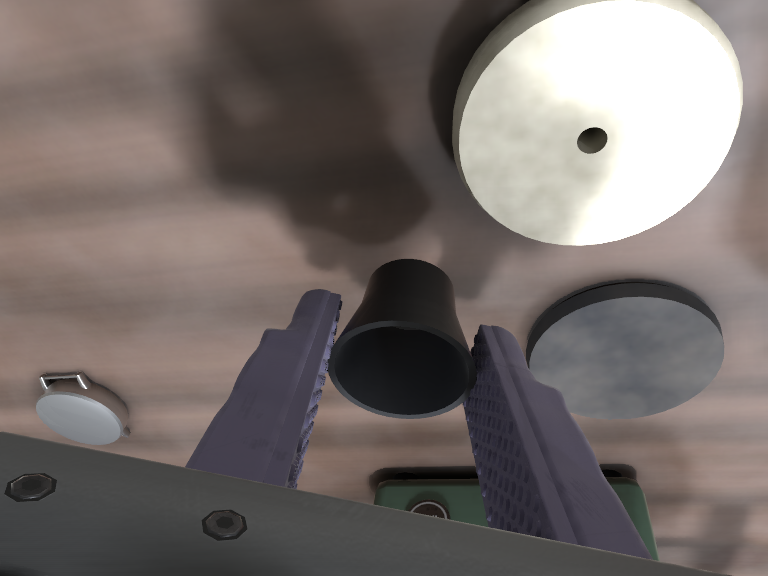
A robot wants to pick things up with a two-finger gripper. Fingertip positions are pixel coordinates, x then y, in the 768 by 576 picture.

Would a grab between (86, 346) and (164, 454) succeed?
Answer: No

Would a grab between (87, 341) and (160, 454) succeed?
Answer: No

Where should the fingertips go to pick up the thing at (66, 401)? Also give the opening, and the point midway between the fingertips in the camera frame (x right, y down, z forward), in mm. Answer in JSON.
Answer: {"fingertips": [[12, 373], [148, 432]], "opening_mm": 69, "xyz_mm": [-149, 58, 300]}

